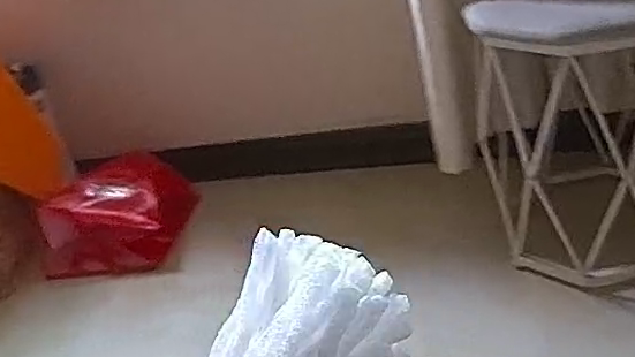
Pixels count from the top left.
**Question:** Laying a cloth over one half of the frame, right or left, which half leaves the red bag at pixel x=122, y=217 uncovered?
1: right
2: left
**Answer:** 1: right

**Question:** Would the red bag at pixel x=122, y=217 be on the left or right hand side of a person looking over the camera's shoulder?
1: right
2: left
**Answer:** 2: left

